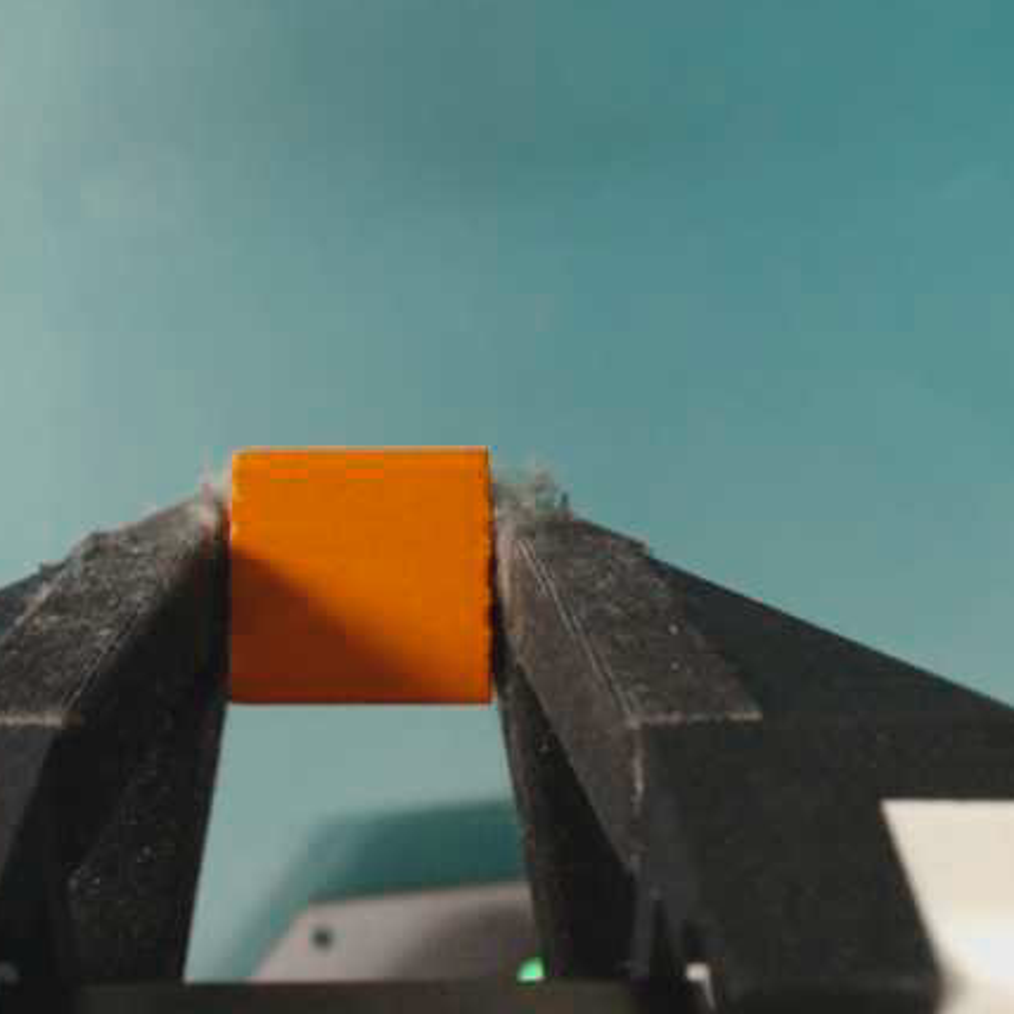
Q1. Would you mind estimating how wide the block is? A rough figure will do. Write numbers in words.
A1. Two centimetres

